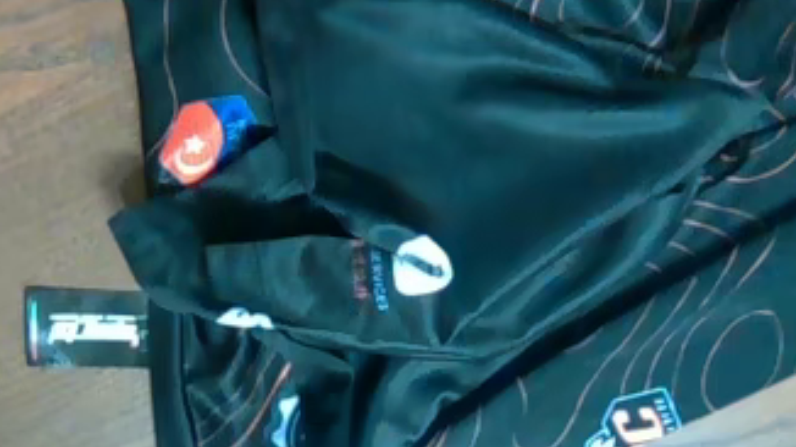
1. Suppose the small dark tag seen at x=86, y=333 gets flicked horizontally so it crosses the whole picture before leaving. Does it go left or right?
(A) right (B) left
(A)
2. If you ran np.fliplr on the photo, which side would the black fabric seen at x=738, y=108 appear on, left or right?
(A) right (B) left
(B)
